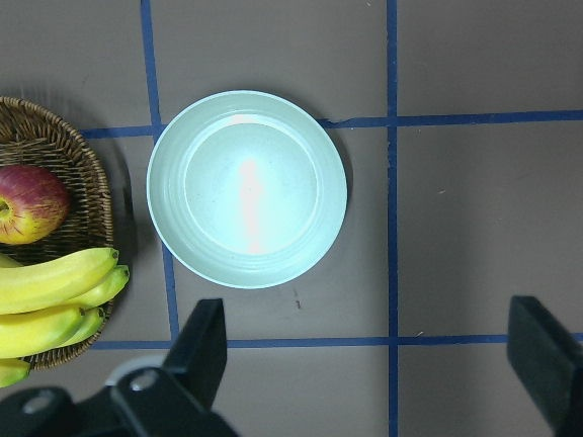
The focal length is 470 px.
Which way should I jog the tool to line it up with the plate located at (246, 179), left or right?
Left.

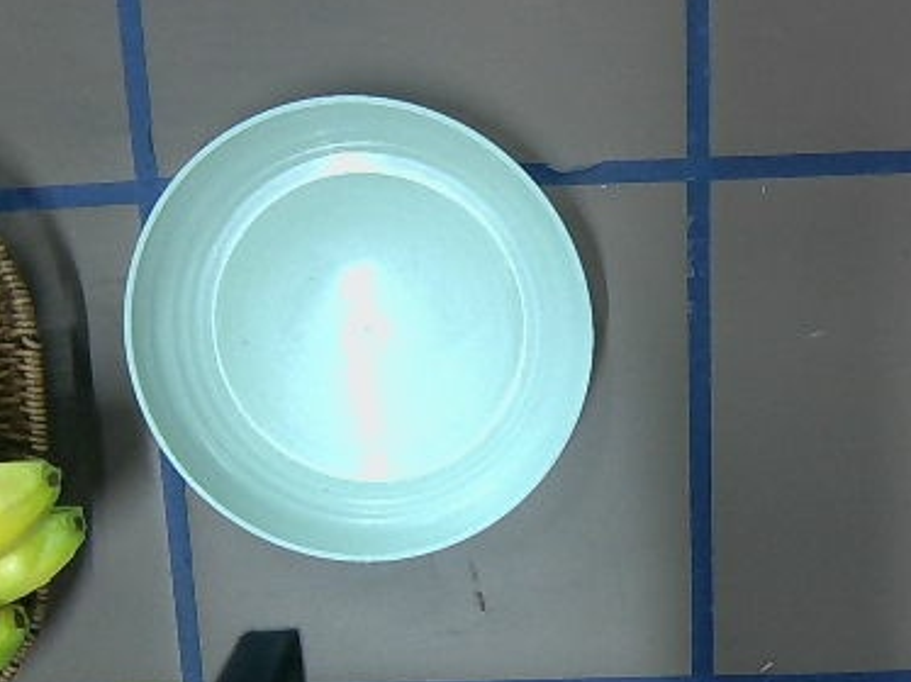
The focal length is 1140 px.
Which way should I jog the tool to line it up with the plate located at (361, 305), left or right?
Left.

